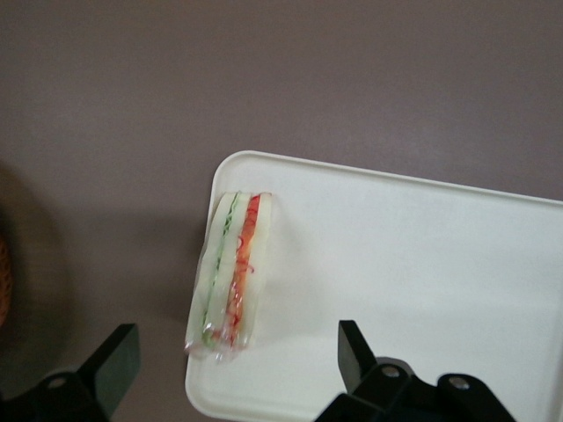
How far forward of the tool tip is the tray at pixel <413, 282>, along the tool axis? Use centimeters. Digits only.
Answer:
17.1
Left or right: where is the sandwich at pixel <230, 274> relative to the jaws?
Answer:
left
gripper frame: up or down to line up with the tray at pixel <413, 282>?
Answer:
down
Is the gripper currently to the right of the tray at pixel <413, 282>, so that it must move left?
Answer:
no
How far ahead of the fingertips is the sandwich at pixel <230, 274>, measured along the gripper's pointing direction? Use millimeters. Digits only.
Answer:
114
